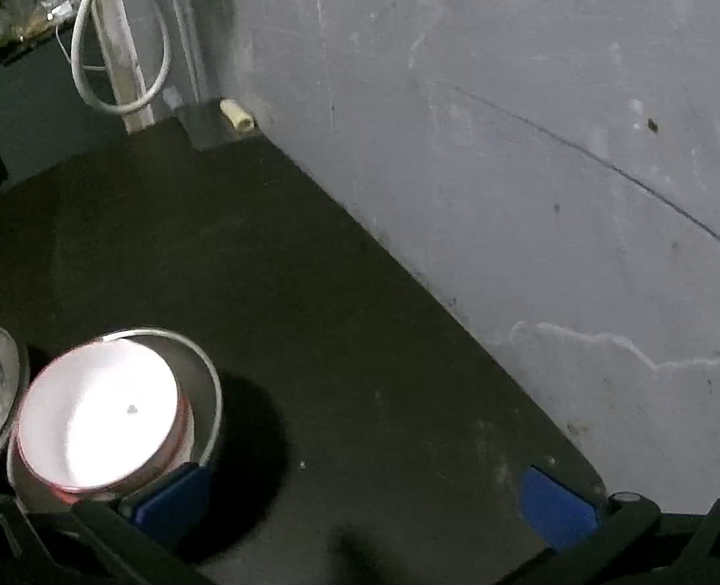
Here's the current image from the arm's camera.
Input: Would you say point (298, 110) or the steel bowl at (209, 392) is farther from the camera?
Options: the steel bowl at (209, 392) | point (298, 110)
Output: point (298, 110)
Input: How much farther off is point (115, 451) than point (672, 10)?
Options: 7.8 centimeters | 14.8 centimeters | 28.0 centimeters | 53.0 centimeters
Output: 7.8 centimeters
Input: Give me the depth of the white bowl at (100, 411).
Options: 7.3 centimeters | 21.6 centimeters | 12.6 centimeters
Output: 21.6 centimeters
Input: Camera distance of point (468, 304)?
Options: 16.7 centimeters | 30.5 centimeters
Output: 30.5 centimeters
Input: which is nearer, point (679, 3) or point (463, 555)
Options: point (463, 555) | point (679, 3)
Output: point (679, 3)
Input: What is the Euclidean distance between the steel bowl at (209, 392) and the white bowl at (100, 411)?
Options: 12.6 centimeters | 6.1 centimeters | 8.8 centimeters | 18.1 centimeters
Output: 6.1 centimeters
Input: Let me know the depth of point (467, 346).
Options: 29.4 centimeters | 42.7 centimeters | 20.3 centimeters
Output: 29.4 centimeters
